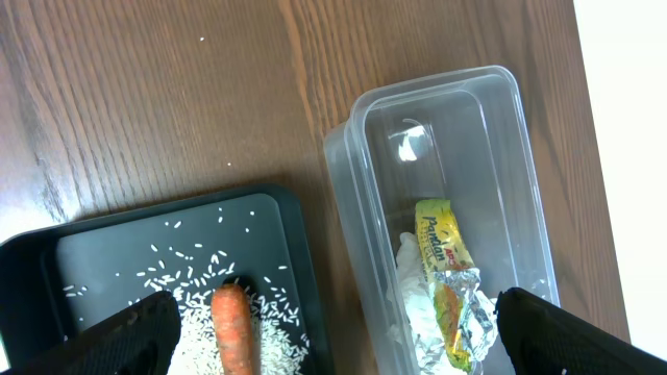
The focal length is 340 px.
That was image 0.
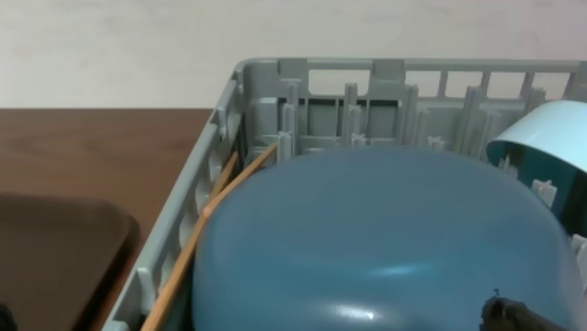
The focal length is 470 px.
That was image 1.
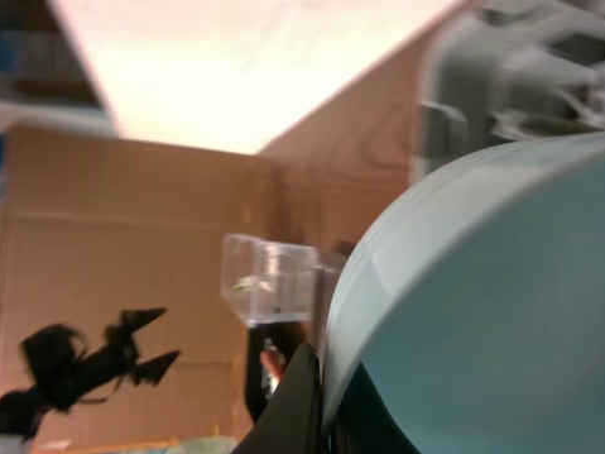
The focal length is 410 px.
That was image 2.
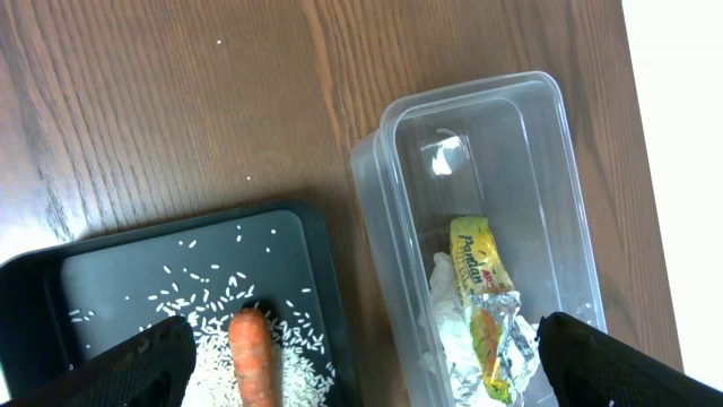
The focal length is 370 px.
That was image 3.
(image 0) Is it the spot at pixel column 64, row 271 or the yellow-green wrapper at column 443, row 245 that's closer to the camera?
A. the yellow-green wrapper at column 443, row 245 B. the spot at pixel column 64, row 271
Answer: B
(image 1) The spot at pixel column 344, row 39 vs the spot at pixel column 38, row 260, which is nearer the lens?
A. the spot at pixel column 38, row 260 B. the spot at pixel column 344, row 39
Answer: A
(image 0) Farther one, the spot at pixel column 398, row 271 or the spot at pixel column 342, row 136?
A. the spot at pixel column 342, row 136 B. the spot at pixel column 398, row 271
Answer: B
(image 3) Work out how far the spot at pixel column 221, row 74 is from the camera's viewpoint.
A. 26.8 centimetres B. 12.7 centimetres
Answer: A
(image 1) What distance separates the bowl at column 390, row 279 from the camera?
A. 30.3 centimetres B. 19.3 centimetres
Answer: B
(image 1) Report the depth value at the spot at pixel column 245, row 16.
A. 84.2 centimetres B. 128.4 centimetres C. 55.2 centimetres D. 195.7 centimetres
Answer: C
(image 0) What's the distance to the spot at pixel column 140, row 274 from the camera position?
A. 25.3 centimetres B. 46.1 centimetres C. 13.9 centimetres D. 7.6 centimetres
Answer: A
